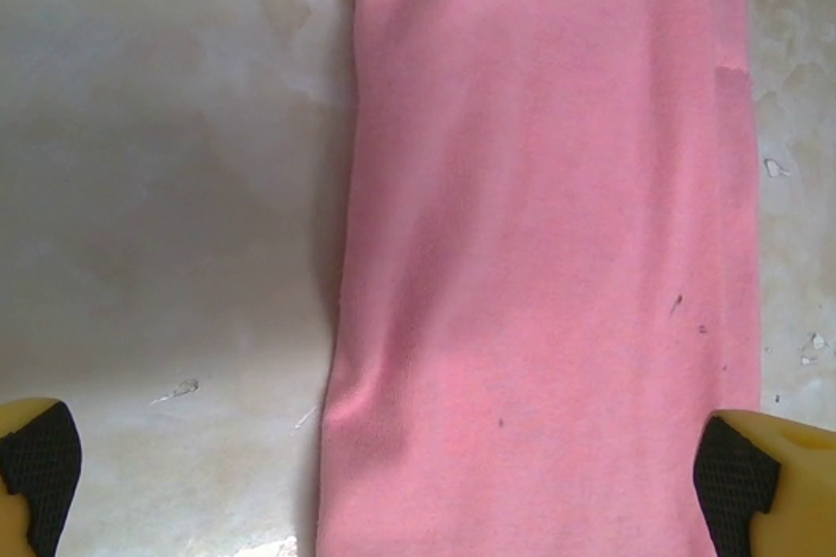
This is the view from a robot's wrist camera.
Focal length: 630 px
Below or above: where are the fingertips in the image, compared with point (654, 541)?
The fingertips appear above point (654, 541) in the image.
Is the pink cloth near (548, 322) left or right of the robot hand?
That's right.
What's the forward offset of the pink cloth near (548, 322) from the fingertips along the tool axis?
3.3 inches.
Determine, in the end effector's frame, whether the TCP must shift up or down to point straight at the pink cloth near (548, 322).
You'd move down.
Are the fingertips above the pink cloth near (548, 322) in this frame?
No.
